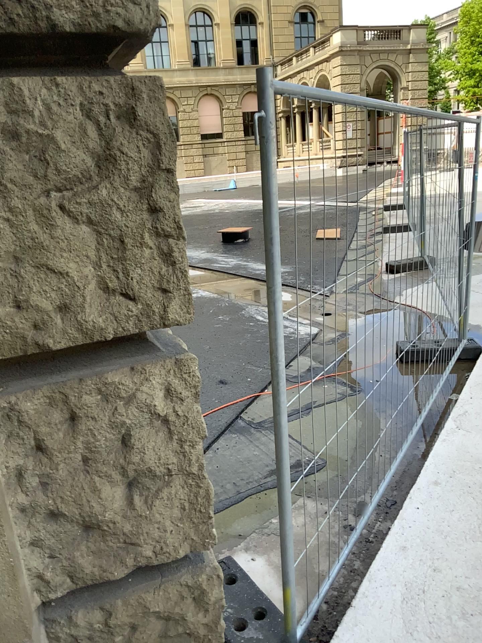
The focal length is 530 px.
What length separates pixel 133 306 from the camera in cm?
98

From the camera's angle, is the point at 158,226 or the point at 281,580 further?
the point at 281,580

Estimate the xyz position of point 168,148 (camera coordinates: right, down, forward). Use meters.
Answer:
(-0.13, -0.30, 0.93)

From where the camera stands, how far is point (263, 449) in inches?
134

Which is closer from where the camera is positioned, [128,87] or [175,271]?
[128,87]

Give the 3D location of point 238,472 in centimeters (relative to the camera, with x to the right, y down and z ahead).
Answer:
(-2, 90, 317)

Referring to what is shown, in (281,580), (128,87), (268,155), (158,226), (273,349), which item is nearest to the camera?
(128,87)

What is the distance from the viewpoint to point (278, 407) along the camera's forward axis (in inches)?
62.2

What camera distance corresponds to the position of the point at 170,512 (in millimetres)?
1118

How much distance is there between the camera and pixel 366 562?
7.59 feet

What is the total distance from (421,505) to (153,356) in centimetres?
187

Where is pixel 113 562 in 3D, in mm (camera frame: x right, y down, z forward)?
(-267, 503, 1107)

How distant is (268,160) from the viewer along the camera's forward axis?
1353 mm

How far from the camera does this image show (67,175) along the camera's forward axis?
88cm

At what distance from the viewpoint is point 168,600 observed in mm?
1166

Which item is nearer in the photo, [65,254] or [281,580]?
[65,254]

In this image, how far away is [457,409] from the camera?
3.50 m

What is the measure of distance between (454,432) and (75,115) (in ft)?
9.50

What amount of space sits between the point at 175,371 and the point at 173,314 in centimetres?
11

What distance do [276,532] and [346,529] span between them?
36 centimetres

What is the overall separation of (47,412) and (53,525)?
0.23m

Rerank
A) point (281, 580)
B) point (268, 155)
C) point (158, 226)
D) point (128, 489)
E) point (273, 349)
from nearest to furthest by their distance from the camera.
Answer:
point (158, 226) → point (128, 489) → point (268, 155) → point (273, 349) → point (281, 580)

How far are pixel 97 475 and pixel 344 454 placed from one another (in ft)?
7.91
